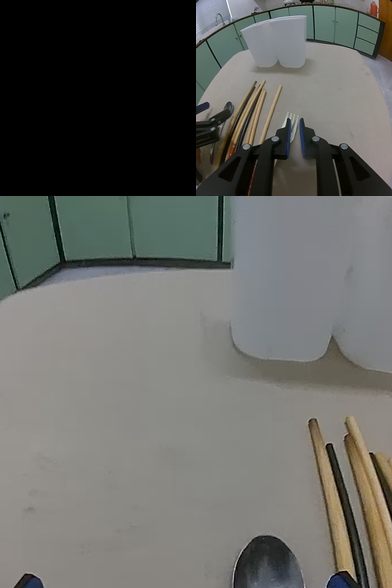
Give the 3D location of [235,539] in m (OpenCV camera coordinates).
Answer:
(0.016, 0.057, 0.128)

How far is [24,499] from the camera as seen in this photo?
141 millimetres

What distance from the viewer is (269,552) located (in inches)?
4.44

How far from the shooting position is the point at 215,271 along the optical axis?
0.345 m

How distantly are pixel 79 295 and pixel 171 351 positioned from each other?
140mm

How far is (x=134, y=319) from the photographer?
26.5 cm

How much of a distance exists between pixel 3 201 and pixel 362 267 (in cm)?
175.6

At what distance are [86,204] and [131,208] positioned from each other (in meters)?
0.263

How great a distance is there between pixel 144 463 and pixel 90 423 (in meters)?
0.042

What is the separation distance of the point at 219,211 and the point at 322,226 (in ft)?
5.262

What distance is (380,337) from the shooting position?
0.679 feet

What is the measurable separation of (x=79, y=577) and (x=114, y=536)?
0.022 meters

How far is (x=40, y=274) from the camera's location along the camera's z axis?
5.710 ft

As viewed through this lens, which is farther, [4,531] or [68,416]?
[68,416]

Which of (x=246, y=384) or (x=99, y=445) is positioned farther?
(x=246, y=384)

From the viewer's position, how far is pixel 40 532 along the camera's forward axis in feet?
0.421

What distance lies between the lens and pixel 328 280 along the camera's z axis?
0.184 m

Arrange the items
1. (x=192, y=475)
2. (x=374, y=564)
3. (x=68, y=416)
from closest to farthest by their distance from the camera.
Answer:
(x=374, y=564), (x=192, y=475), (x=68, y=416)

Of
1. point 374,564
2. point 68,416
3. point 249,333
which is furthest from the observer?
point 249,333

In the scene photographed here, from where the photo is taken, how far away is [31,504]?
139 mm

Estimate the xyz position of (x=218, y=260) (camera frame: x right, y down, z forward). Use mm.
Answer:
(114, -692, 1725)

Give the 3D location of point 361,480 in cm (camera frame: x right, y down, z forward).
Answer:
(7.8, 3.8, 14.7)

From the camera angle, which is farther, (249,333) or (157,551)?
(249,333)
